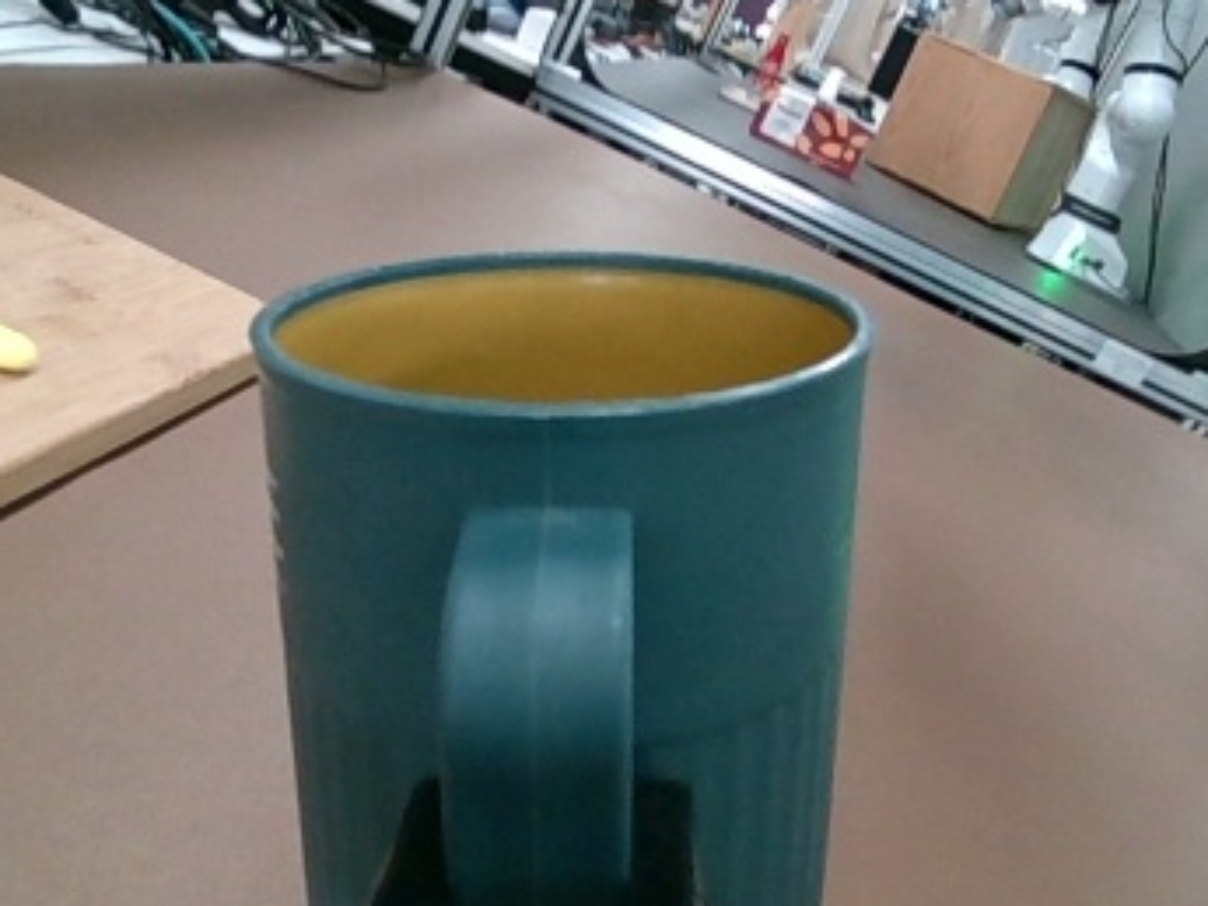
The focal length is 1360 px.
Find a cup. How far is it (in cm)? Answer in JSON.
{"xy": [565, 473], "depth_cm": 13.7}
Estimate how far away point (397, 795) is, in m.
0.15
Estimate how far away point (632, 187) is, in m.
1.39
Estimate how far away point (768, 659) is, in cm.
15.0
